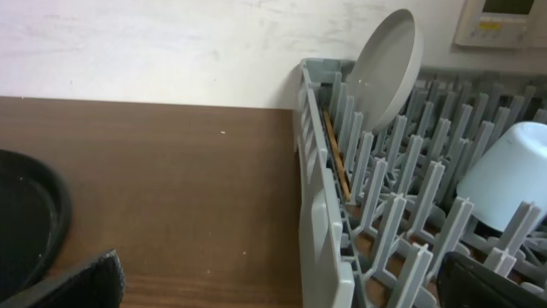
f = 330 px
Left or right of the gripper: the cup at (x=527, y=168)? right
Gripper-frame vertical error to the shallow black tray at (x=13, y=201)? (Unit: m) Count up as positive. -0.131
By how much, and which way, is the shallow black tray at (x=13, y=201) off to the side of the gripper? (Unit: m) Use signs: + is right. -0.289
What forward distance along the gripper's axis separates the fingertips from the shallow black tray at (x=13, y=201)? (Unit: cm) 22.3
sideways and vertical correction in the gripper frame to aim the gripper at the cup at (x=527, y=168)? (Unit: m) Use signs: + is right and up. (0.206, -0.056)
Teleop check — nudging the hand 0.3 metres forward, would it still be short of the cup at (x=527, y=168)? no
